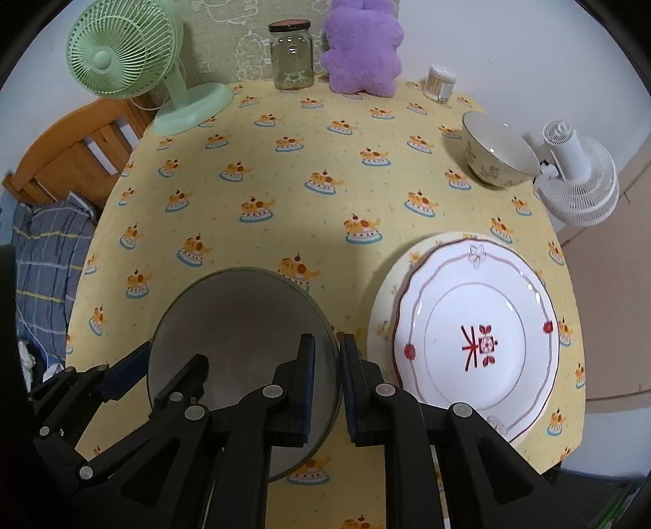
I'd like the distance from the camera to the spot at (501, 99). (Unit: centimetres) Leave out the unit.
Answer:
38.6
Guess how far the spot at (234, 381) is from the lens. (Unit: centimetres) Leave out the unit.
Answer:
15.6
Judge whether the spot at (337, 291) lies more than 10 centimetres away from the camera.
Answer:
Yes
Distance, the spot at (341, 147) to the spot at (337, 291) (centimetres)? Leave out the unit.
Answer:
19.9
